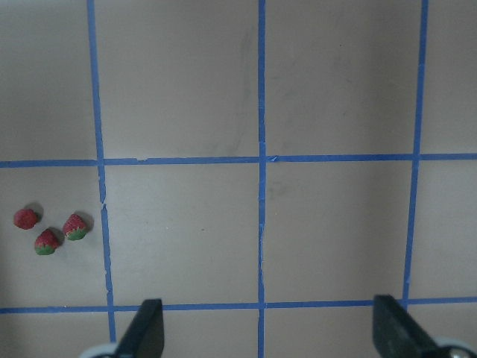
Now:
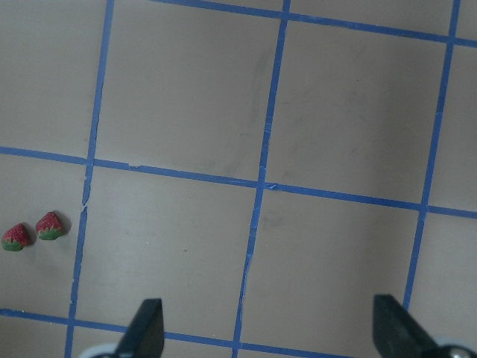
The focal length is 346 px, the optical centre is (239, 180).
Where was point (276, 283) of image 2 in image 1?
[289, 249]
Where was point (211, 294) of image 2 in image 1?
[233, 263]
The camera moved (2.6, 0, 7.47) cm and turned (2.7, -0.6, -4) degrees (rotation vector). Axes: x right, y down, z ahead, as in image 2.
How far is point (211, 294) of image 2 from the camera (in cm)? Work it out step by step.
In image 1: (233, 263)
Lens distortion: small
With the camera's turn undone = (233, 263) rotated by (-2.7, 0.6, 4) degrees = (230, 280)
Shift in x = 230 - 211 = 19 px
Pixels from centre = 230 - 239 = -9 px
Depth = (focal length * move right - pixels from centre * move ahead) / shift = (346 * 2.6 - (-9) * 7.47) / 19 = (899.6 - (-67.23)) / 19 = 966.83 / 19 = 50.9 cm
